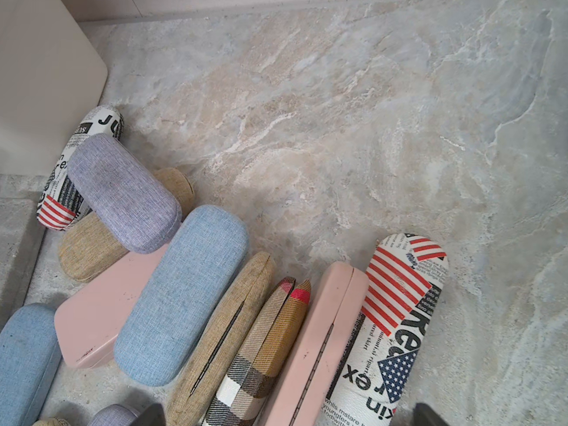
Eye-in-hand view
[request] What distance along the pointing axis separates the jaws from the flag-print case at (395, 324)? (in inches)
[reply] 4.7 inches
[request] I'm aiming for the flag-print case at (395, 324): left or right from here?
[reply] right
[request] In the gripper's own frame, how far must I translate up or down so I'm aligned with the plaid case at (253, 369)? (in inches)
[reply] down 3.4 inches
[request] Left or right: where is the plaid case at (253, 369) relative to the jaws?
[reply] left
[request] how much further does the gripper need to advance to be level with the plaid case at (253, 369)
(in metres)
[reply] 0.097 metres
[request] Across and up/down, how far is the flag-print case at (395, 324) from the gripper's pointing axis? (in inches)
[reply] right 3.4 inches, then down 2.5 inches
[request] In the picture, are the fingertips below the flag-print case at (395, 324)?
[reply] yes
